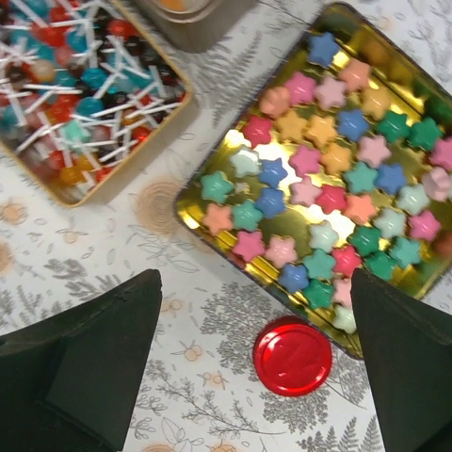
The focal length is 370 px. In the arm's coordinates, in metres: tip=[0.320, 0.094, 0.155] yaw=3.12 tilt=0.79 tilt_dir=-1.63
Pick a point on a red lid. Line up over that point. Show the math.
Red lid: at (292, 356)
Where the gripper would land: (252, 241)
Gap right in the image ≈ 0.032 m
Gap up in the image ≈ -0.092 m
Image right, in the arm's axes = (cos(yaw), sin(yaw)) = (cos(3.12), sin(3.12)) = (-1.000, 0.022)
Image up, in the arm's axes = (-sin(yaw), cos(yaw)) = (-0.022, -1.000)
Move = gap right × image right + gap up × image up = 0.032 × (-1.000, 0.022) + (-0.092) × (-0.022, -1.000) = (-0.030, 0.093) m
New position = tip + move = (0.320, 0.094) + (-0.030, 0.093) = (0.290, 0.187) m
Length of the move = √((-0.030)² + 0.093²) = 0.098 m
Lined up before the move (within 0.02 m)? 0.098 ≥ 0.02, so no
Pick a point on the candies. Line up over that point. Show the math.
Candies: at (61, 95)
Where the gripper would land: (252, 241)
Gap right in the image ≈ -0.134 m
Gap up in the image ≈ 0.104 m
Image right, in the arm's axes = (cos(yaw), sin(yaw)) = (cos(3.12), sin(3.12)) = (-1.000, 0.022)
Image up, in the arm's axes = (-sin(yaw), cos(yaw)) = (-0.022, -1.000)
Move = gap right × image right + gap up × image up = -0.134 × (-1.000, 0.022) + 0.104 × (-0.022, -1.000) = (0.132, -0.107) m
New position = tip + move = (0.320, 0.094) + (0.132, -0.107) = (0.452, -0.013) m
Length of the move = √(0.132² + (-0.107)²) = 0.170 m
Lined up before the move (within 0.02 m)? 0.170 ≥ 0.02, so no
